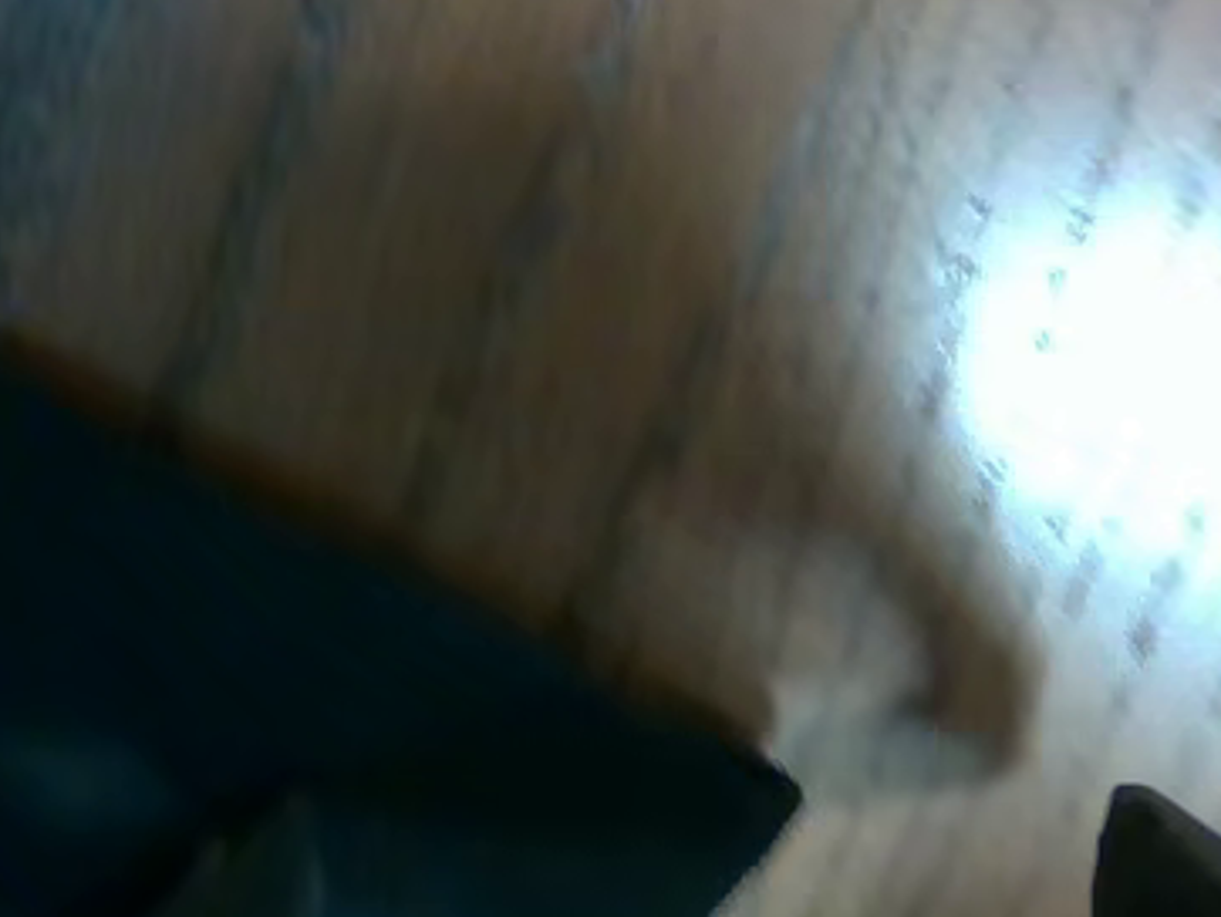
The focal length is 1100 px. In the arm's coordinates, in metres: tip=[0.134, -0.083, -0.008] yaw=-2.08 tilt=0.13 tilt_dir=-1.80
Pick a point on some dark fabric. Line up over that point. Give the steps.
Dark fabric: at (1, 659)
Going straight down, the gripper lands at: (702, 850)
Offset right in the image ≈ -0.054 m
Offset up in the image ≈ 0.023 m
Image right, in the arm's axes = (cos(yaw), sin(yaw)) = (cos(-2.08), sin(-2.08)) = (-0.487, -0.873)
Image up, in the arm's axes = (-sin(yaw), cos(yaw)) = (0.873, -0.487)
Move = offset right × image right + offset up × image up = -0.054 × (-0.487, -0.873) + 0.023 × (0.873, -0.487) = (0.046, 0.036) m
New position = tip + move = (0.134, -0.083) + (0.046, 0.036) = (0.180, -0.047) m
Distance to move = √(0.046² + 0.036²) = 0.058 m
Lined up before moving (within 0.02 m)? 0.058 ≥ 0.02, so no
